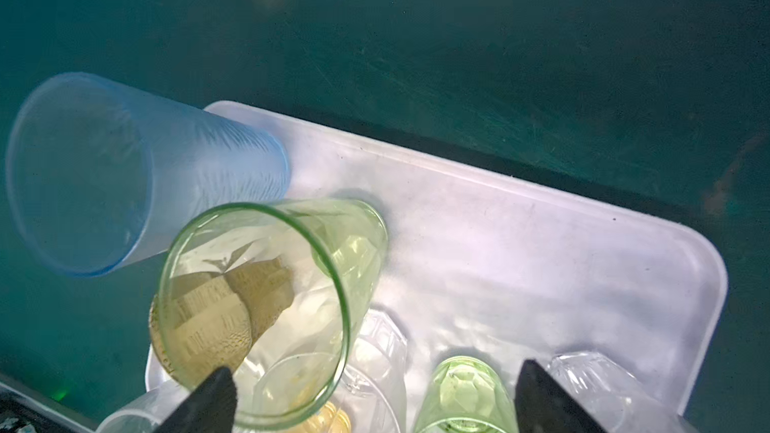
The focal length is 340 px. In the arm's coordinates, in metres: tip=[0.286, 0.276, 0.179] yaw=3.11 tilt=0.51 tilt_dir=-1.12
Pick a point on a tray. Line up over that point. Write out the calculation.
Tray: pixel (525, 270)
Where the gripper would land: (418, 256)
Gap right in the picture: about 0.073 m
Gap up in the picture: about -0.007 m
Picture right, in the arm's axes = (cos(yaw), sin(yaw)) = (cos(3.11), sin(3.11)) = (-1.000, 0.032)
Picture up, in the arm's axes = (-sin(yaw), cos(yaw)) = (-0.032, -1.000)
Move = gap right * picture right + gap up * picture up = 0.073 * (-1.000, 0.032) + (-0.007) * (-0.032, -1.000) = (-0.073, 0.009) m
Goal = tip + move = (0.286, 0.276) + (-0.073, 0.009) = (0.213, 0.285) m
Length of the move = sqrt((-0.073)^2 + 0.009^2) = 0.074 m
Already lined up (within 0.02 m)? 0.074 >= 0.02, so no
